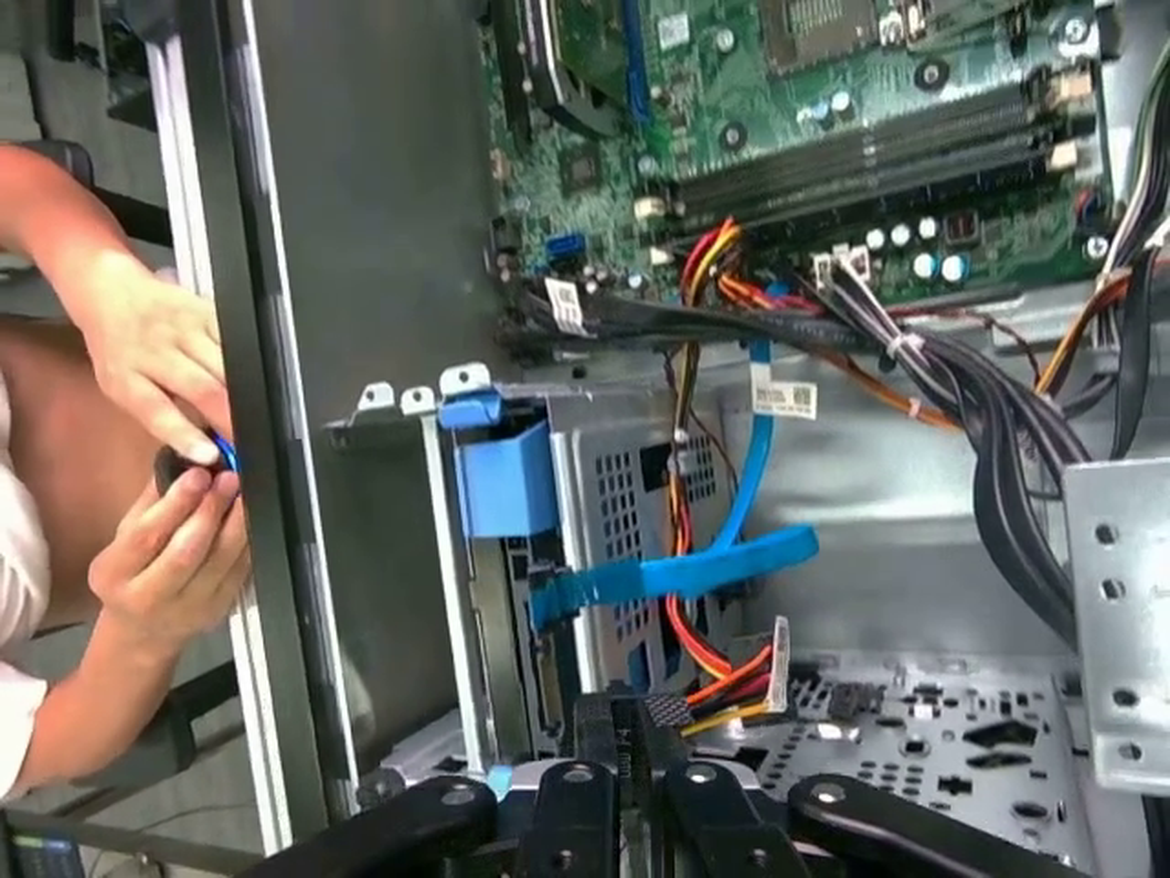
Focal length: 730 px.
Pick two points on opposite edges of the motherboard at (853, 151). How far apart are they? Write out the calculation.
True size ≈ 24.8 cm
Opposite edges: (492, 151), (1105, 151)
Size in the image = 1105 - 492 = 613 px
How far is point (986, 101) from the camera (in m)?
0.25
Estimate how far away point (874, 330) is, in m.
0.22
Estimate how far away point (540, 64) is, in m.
0.26
